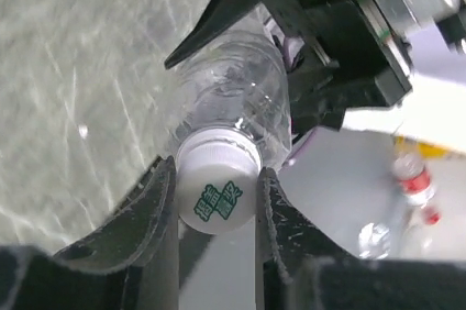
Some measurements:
The white cap at (214, 188) is located 3.4 centimetres from the end effector's fingertips.
